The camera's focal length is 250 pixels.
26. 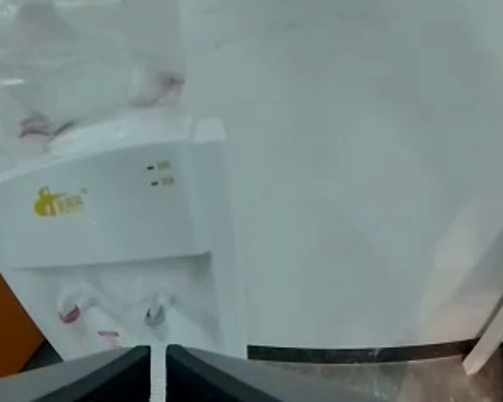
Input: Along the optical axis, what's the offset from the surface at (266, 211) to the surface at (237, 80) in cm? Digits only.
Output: -10.4
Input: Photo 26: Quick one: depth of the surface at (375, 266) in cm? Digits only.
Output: 59.5
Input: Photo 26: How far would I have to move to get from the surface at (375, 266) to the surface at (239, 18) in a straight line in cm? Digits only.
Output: 58.0
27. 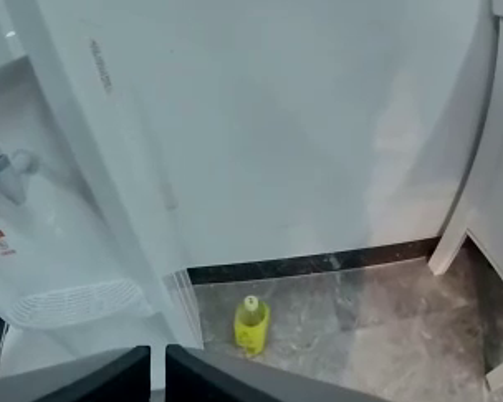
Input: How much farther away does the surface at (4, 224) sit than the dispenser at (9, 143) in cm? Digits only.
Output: 3.6
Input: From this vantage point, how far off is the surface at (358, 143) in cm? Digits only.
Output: 57.9
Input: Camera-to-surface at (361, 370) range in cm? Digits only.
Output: 59.9
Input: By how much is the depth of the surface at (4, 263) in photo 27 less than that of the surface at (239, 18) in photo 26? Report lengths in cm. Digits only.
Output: 17.9
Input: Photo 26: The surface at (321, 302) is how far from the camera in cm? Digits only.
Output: 64.5
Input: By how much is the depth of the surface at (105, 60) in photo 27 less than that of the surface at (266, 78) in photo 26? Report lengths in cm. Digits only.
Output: 18.0
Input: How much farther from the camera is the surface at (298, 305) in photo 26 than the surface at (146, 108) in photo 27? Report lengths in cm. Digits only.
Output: 20.5
